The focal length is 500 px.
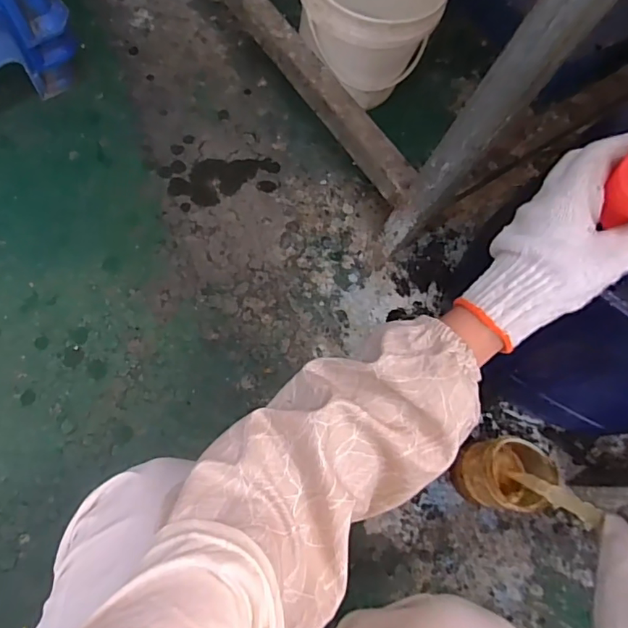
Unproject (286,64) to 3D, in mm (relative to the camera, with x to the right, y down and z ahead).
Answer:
(-44, -382, 739)

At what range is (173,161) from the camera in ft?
2.64

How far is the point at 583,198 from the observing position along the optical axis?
13.64 inches

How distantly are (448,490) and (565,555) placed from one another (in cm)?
16.4

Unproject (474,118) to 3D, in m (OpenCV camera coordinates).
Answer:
(0.156, -0.197, 0.517)

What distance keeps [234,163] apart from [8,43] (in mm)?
389

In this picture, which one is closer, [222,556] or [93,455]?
[222,556]

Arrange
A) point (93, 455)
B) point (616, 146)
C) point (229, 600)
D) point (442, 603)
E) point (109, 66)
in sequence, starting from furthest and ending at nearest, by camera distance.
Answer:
point (109, 66), point (93, 455), point (442, 603), point (616, 146), point (229, 600)

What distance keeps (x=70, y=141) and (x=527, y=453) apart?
0.82 m

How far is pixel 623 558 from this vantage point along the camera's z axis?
1.523 feet

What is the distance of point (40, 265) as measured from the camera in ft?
2.32

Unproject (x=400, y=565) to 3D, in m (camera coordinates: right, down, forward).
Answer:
(0.104, 0.320, 0.691)

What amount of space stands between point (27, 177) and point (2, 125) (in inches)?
4.73

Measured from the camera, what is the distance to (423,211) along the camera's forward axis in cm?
67.1

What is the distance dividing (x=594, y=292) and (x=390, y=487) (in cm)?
18.5

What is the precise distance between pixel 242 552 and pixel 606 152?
33.2 cm

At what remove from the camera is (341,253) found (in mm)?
814

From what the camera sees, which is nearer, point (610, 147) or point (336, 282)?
point (610, 147)

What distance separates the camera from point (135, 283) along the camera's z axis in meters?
0.73

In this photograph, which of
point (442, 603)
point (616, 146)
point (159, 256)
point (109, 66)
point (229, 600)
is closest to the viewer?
point (229, 600)

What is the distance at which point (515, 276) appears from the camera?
35.5 centimetres

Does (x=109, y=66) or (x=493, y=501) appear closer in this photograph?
(x=493, y=501)

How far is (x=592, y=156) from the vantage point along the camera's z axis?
352 millimetres
